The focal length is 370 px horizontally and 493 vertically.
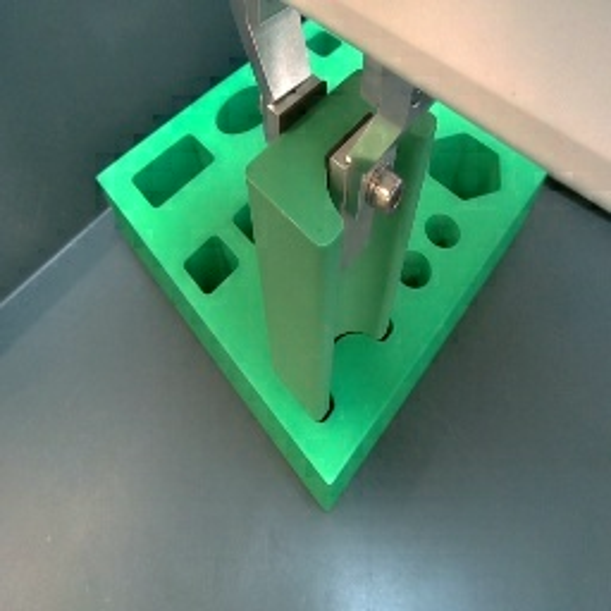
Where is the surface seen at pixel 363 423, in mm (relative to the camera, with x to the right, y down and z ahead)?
(33, 44, 186)

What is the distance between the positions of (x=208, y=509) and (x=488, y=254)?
20.4 centimetres

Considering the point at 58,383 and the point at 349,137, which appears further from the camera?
the point at 58,383

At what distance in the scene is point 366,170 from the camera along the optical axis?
0.354 feet

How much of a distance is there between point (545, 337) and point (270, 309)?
21.3cm

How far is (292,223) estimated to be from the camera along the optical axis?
0.356 feet

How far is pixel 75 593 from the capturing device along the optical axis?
201mm

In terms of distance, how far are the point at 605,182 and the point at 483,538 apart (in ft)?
0.633

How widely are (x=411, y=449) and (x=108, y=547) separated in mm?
182

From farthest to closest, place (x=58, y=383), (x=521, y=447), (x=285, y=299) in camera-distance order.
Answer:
(x=58, y=383), (x=521, y=447), (x=285, y=299)

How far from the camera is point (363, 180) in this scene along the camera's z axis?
0.109m

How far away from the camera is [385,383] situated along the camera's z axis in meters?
0.195

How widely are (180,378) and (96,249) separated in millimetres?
122

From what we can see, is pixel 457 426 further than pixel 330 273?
Yes

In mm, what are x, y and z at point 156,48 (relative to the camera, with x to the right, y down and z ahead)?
(-119, -160, 307)

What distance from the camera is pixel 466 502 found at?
0.215 meters

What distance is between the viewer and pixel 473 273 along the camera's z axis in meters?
0.223

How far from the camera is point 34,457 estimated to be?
0.233 metres

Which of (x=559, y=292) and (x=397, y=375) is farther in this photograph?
(x=559, y=292)

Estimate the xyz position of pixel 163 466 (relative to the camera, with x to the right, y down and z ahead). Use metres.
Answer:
(-0.083, 0.075, 0.228)

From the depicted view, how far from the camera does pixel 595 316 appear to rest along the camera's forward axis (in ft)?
0.865

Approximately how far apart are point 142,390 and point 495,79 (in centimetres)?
24.3

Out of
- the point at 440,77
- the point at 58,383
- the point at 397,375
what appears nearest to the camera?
the point at 440,77
